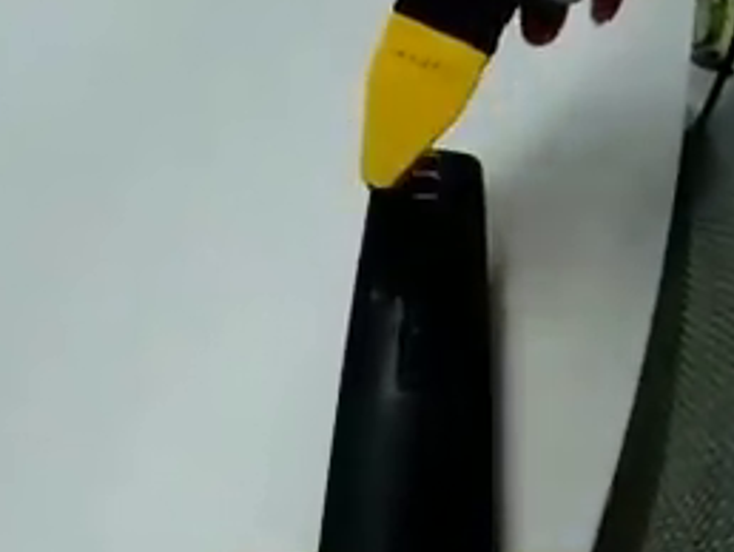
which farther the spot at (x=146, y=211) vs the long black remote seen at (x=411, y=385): the spot at (x=146, y=211)
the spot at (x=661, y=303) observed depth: 19 centimeters
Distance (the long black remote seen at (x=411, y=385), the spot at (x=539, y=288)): 6 centimeters
